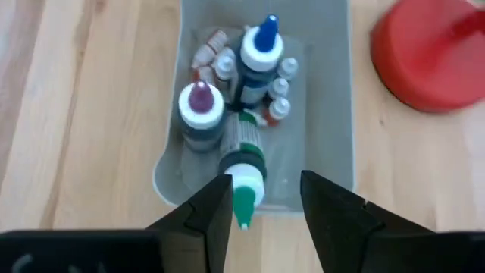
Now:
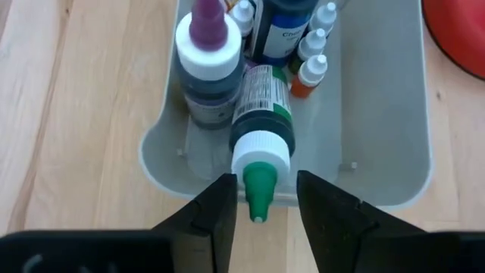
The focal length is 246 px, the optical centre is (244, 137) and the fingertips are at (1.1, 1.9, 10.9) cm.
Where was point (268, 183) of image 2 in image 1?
[249, 200]
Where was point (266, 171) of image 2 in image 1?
[247, 192]
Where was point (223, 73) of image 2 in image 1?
[211, 125]
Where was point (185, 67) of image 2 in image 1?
[185, 121]
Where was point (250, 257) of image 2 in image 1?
[235, 255]
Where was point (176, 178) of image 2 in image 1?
[177, 194]
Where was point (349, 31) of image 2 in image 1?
[313, 71]
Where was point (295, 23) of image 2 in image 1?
[260, 85]
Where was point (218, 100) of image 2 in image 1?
[208, 138]
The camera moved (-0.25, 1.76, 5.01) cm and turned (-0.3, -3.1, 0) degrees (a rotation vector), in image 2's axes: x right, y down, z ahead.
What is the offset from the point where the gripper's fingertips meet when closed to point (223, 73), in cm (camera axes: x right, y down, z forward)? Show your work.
Same point in image 1: (211, 125)
Lens distortion: small
Corrected for the turn = (211, 125) rotated by (0.3, 3.1, 0) degrees = (224, 124)
Shift in y = 124 - 73 = 51 px
Pixels from centre = 124 - 137 = -13 px
Depth = (focal length * move down - pixels from centre * move ahead) / shift = (246 * 1.76 - (-13) * 5.01) / 51 = (432.96 - (-65.13)) / 51 = 498.09 / 51 = 9.8 cm
Right of the camera = (x - centre x) * depth / focal length = (223 - 244) * 9.8 / 246 = -0.8 cm
Down from the camera = (y - centre y) * depth / focal length = (73 - 137) * 9.8 / 246 = -2.5 cm
Offset = (right, down, depth) - fingertips = (-0.8, -2.5, 9.8) - (1.1, 1.9, 10.9) = (-1.9, -4.4, -1.1) cm
Between the fingers? no
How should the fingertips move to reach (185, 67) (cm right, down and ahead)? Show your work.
Same point in image 1: (185, 121)
Lens distortion: small
Corrected for the turn = (185, 121) rotated by (0.3, 3.1, 0) degrees = (199, 120)
Shift in y = 120 - 67 = 53 px
Pixels from centre = 120 - 137 = -17 px
Depth = (focal length * move down - pixels from centre * move ahead) / shift = (246 * 1.76 - (-17) * 5.01) / 53 = (432.96 - (-85.17)) / 53 = 518.13 / 53 = 9.8 cm
Right of the camera = (x - centre x) * depth / focal length = (185 - 244) * 9.8 / 246 = -2.4 cm
Down from the camera = (y - centre y) * depth / focal length = (67 - 137) * 9.8 / 246 = -2.8 cm
Offset = (right, down, depth) - fingertips = (-2.4, -2.8, 9.8) - (1.1, 1.9, 10.9) = (-3.5, -4.7, -1.1) cm
Between the fingers? no
